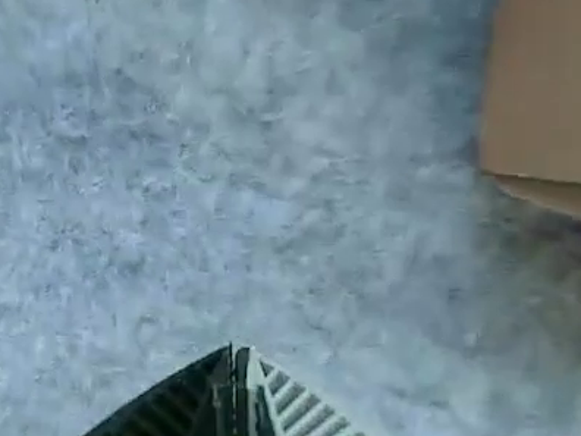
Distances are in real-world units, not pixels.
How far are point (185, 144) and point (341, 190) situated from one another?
0.033 metres

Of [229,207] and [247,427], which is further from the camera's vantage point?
[229,207]

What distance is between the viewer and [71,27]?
13.2 centimetres

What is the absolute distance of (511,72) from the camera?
0.395 ft

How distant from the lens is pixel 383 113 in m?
0.135

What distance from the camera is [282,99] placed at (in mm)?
134

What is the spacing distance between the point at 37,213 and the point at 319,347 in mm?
65

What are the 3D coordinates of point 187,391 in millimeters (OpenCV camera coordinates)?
(-17, 29, 107)

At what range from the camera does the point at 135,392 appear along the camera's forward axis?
0.139 meters

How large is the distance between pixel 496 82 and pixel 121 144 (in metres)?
0.073

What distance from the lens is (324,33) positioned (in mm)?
133

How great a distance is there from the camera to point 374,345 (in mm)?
139

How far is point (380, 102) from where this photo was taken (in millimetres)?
135

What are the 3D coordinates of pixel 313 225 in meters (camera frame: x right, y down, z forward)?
(0.005, 0.002, 0.137)

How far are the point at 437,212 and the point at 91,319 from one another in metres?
0.075

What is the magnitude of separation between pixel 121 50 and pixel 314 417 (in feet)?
0.264

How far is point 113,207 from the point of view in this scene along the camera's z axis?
135mm

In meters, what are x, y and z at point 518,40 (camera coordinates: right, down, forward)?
(0.039, -0.030, 0.118)

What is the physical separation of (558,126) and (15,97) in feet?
0.328

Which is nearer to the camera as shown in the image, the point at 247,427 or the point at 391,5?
the point at 247,427
